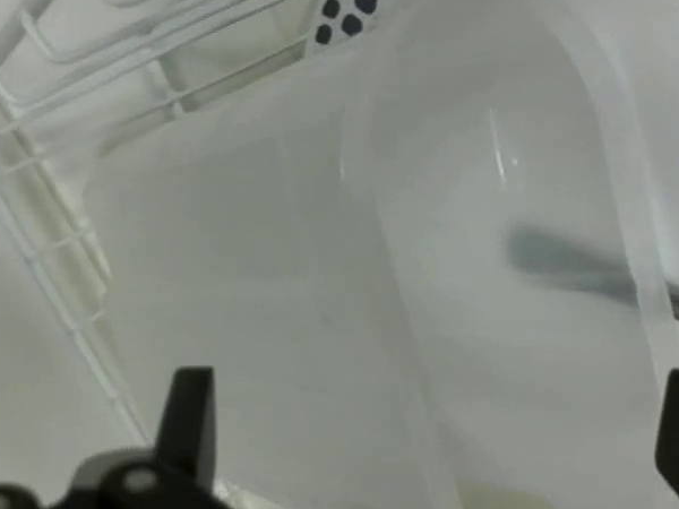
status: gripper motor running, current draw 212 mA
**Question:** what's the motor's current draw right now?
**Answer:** the motor is drawing 212 mA.

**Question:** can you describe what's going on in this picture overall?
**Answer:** it's a close-up of a big cloudy, see-through plastic piece that fills most of the view, with a blurry grey shape showing on its right side. a white wire rack runs along the upper left, and a bit of something white with dark spots peeks in at the top. black gripper fingers show at the lower left and right edges.

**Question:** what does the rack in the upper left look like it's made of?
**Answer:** it looks like metal wire with a white coating.

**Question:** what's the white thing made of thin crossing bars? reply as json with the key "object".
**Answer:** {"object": "wire rack"}

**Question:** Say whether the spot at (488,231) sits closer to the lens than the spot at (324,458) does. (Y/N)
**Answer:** N.

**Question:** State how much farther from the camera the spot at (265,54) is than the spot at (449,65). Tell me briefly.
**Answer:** Roughly 13.0 cm.

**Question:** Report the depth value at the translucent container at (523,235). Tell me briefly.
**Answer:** Roughly 27.1 cm from the viewpoint.

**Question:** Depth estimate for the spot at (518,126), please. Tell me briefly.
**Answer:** Somewhere near 25.3 cm.

